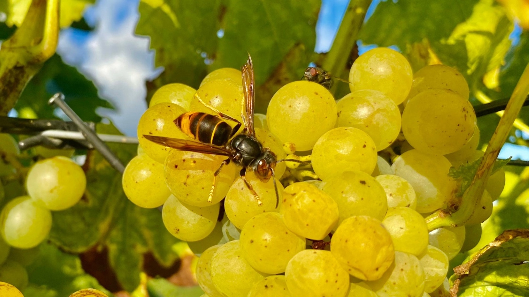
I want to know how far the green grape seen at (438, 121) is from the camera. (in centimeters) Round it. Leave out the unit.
15

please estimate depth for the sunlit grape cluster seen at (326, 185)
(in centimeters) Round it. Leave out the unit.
14

